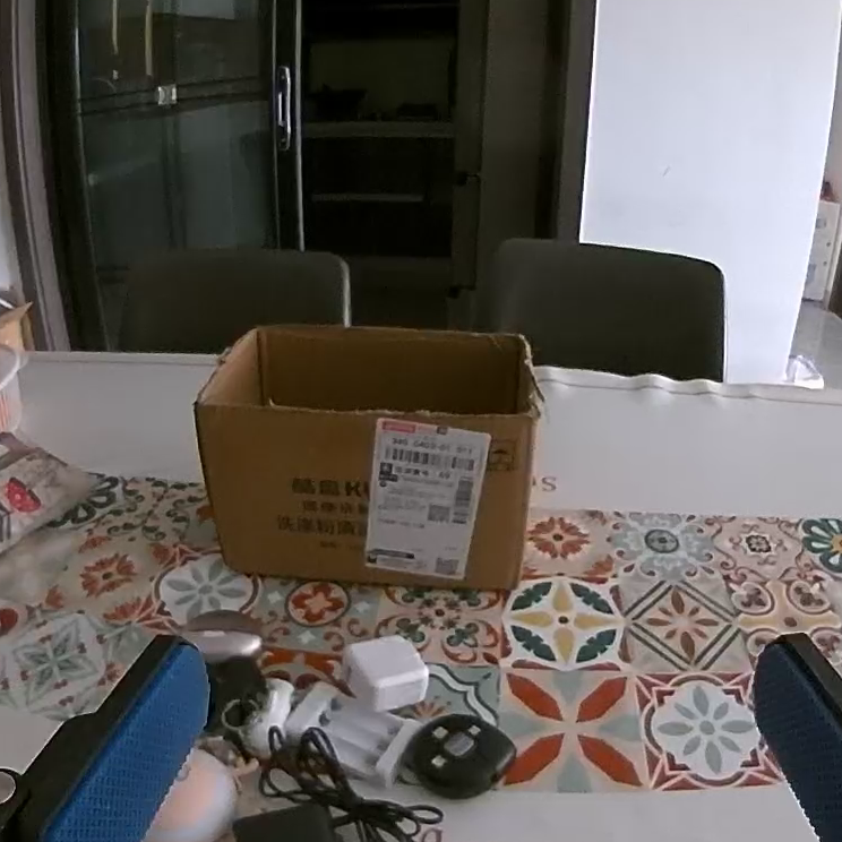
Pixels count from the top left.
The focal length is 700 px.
**Question:** how wide would u say the white plug cube located at column 385, row 669 is
(Unit: cm)
**Answer:** 5.0

**Question:** For this image, determine the depth of the white plug cube located at column 385, row 669. (Unit: cm)
**Answer:** 41.3

